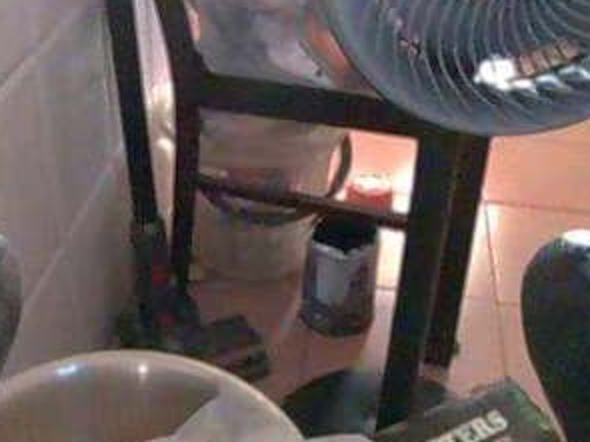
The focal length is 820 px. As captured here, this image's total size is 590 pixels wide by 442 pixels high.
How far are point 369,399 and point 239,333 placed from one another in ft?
0.632

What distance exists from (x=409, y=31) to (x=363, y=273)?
0.596 meters

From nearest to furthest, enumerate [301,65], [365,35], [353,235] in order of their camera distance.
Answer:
[365,35] < [301,65] < [353,235]

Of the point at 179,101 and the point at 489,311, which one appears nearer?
the point at 179,101

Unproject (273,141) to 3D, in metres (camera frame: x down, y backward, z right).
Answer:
(-0.101, -1.032, -0.029)

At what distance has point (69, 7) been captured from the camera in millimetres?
796

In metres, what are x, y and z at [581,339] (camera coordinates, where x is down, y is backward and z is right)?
(0.013, -0.092, 0.031)

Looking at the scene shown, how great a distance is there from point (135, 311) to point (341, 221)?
0.292 meters

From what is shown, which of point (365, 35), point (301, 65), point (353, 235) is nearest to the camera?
point (365, 35)

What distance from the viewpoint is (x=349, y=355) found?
1.085 meters

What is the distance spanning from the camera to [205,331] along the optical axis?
41.82 inches

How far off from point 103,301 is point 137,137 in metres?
0.202

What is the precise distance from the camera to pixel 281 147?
1.042 m

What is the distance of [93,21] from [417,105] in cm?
45.9

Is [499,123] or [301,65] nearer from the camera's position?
[499,123]

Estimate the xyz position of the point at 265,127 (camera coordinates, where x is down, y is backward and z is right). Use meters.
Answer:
(-0.117, -1.015, -0.038)

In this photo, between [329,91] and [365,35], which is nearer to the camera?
[365,35]

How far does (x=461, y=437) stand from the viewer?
82.2 centimetres

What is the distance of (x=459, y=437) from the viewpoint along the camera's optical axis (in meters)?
0.822

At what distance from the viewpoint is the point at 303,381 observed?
3.436 ft

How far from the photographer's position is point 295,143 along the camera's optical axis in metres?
1.046

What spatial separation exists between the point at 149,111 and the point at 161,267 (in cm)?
19.4

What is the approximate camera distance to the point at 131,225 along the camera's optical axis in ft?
3.252
